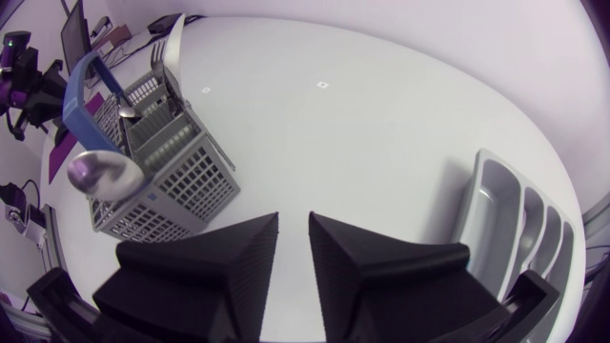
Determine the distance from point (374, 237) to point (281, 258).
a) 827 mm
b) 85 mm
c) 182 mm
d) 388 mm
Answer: c) 182 mm
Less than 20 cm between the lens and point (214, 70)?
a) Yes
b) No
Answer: b) No
